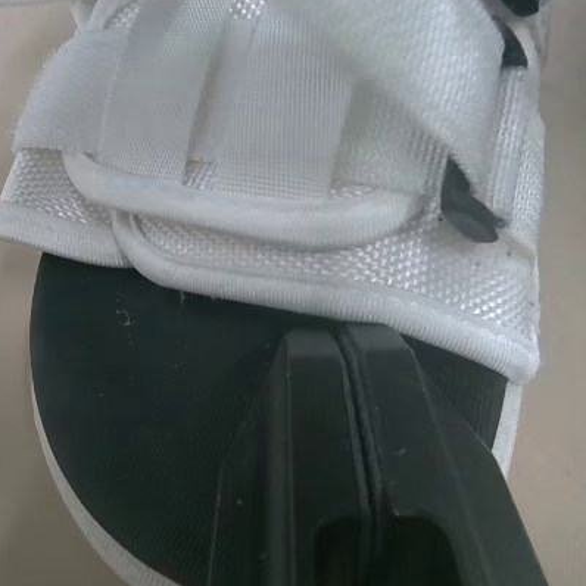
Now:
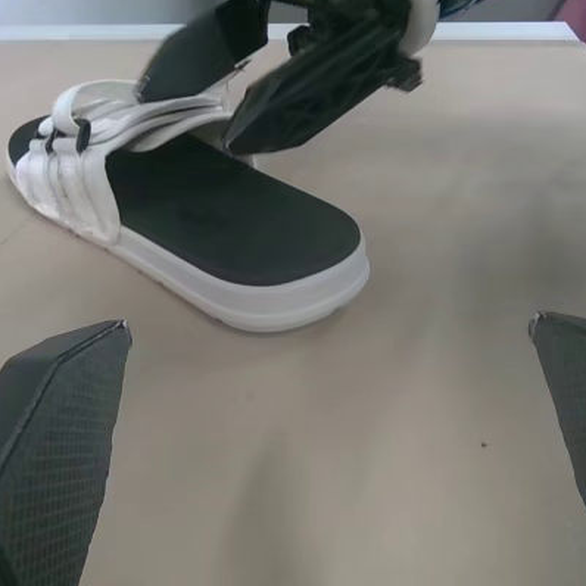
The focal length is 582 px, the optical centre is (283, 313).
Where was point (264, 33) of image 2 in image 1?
out of view
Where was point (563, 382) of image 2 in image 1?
on the gripper
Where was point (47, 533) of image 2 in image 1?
on the gripper
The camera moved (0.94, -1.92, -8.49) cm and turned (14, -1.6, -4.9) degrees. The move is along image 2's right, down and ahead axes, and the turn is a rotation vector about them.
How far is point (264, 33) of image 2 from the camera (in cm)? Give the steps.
In image 1: out of view, so can't triangulate
Depth ≈ 26.8 cm
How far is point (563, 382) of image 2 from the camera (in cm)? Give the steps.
In image 1: it moves with the camera, so can't triangulate
Depth ≈ 9.2 cm
